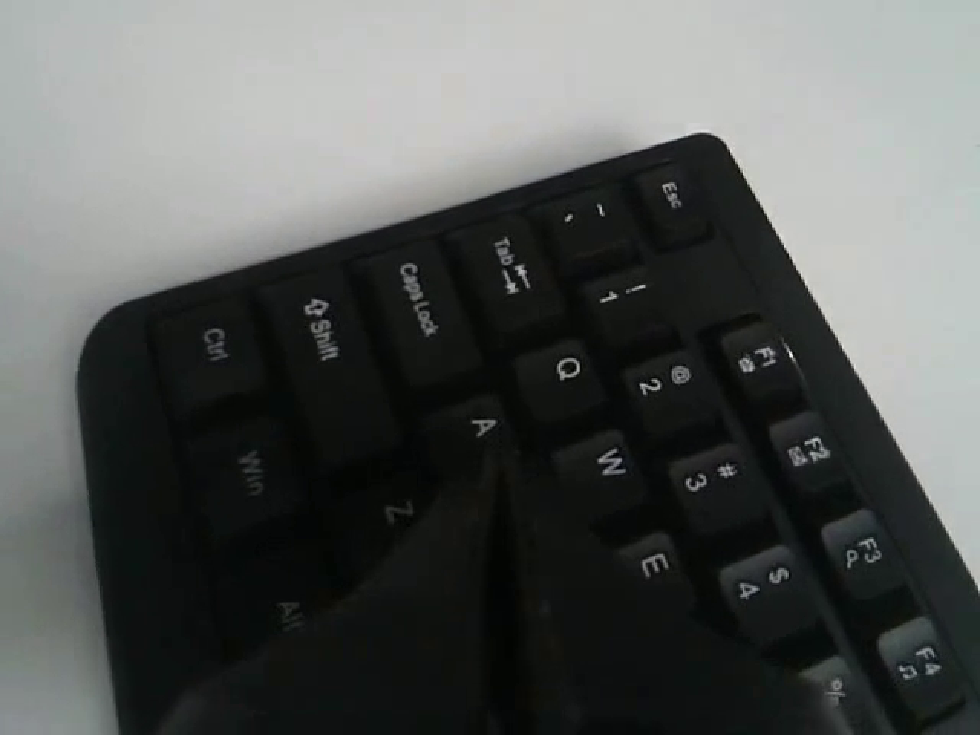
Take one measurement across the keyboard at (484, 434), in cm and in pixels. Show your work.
Actual span ≈ 14.8 cm
Opposite edges: (83, 434), (888, 434)
Span in the image = 888 − 83 = 805 px
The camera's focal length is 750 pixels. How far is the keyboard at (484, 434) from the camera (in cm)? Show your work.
Distance from the camera = focal length × actual span ÷ span in the image = 750 × 14.8 ÷ 805 = 13.8 cm
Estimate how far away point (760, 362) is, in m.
0.144
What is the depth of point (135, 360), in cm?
13.9
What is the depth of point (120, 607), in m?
0.126
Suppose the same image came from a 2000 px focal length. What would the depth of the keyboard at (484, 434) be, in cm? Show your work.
Distance from the camera = focal length × actual span ÷ span in the image = 2000 × 14.8 ÷ 805 = 36.8 cm
